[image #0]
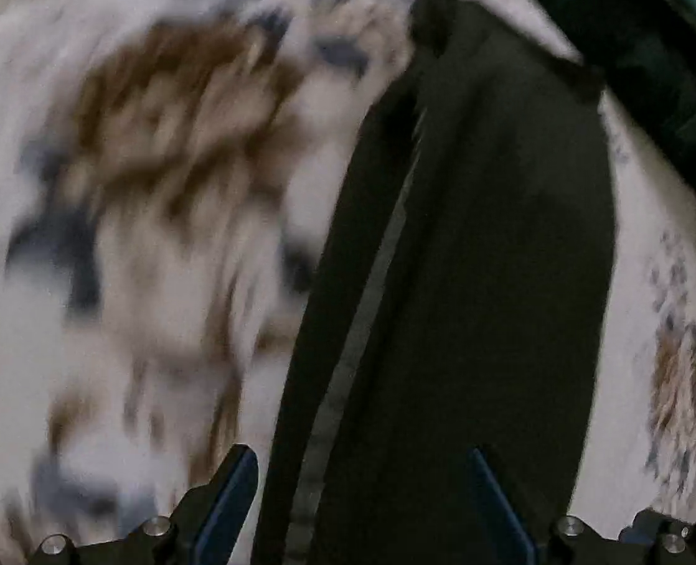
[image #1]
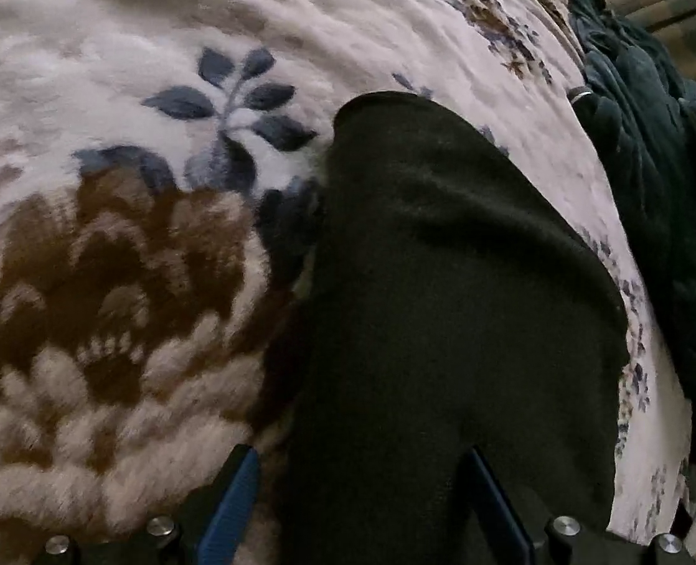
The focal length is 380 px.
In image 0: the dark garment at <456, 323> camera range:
213 mm
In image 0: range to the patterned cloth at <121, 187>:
156 mm
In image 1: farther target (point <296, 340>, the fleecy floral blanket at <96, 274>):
point <296, 340>
